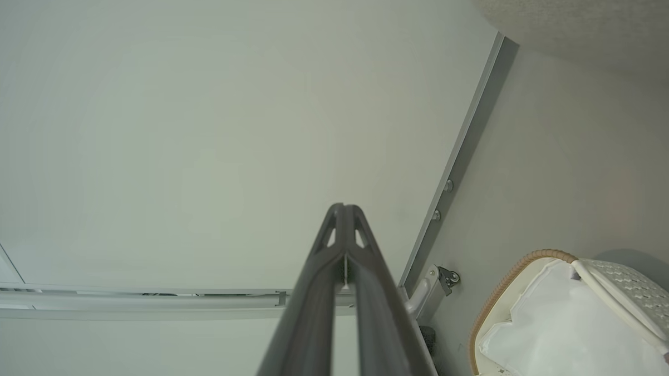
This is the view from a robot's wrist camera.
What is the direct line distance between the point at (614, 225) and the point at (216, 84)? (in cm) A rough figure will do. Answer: Close to 75 cm.
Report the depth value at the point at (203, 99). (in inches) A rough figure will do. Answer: Its depth is about 23 in.
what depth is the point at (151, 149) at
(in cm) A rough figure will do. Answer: Maybe 60 cm.
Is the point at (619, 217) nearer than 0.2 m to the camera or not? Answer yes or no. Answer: No
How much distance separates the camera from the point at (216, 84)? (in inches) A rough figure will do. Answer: Depth: 22 in.
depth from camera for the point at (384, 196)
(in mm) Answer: 766 mm.
